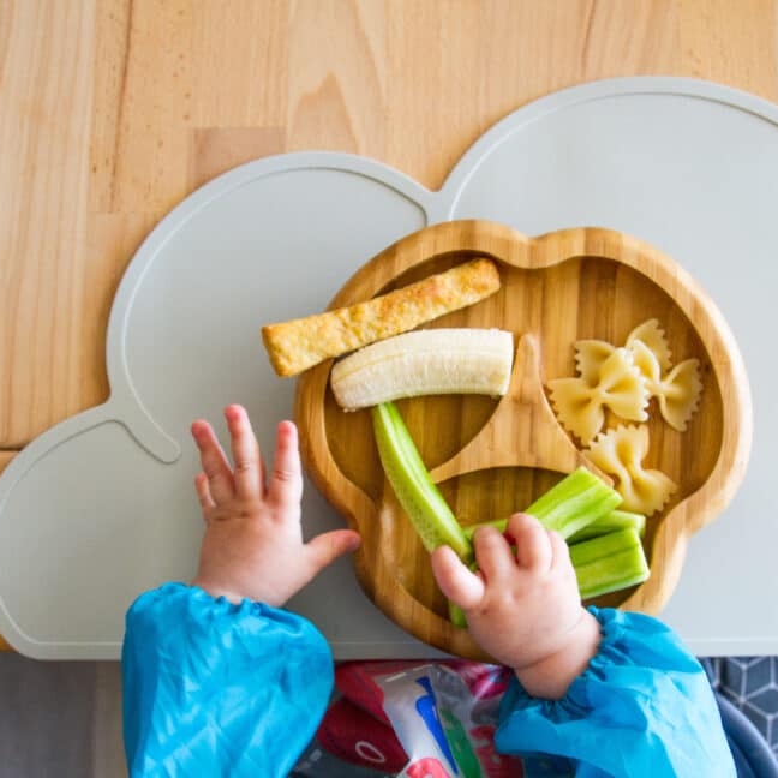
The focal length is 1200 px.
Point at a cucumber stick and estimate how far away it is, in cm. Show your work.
Location: (414, 484)
Edge pixels: (375, 406), (466, 560)
Span in the image = √((466 − 375)² + (560 − 406)²) = 179 px
True span ≈ 7.5 cm
Distance = focal length × true span / span in the image = 1200 × 7.5 / 179 = 50.3 cm
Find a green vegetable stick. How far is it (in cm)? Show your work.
Location: (567, 506)
Edge pixels: (466, 534), (617, 491)
Span in the image = √((617 − 466)² + (534 − 491)²) = 157 px
True span ≈ 6.5 cm
Distance = focal length × true span / span in the image = 1200 × 6.5 / 157 = 49.7 cm
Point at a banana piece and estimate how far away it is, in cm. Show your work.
Location: (425, 366)
Edge pixels: (330, 381), (510, 354)
Span in the image = √((510 − 330)² + (381 − 354)²) = 182 px
True span ≈ 7.7 cm
Distance = focal length × true span / span in the image = 1200 × 7.7 / 182 = 50.8 cm
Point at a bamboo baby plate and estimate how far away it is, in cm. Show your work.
Location: (524, 420)
Edge pixels: (336, 506), (716, 310)
Span in the image = √((716 − 336)² + (506 − 310)²) = 428 px
True span ≈ 18.4 cm
Distance = focal length × true span / span in the image = 1200 × 18.4 / 428 = 51.6 cm
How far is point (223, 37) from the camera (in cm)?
57.3
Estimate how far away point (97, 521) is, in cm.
54.2
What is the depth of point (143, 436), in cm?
54.4
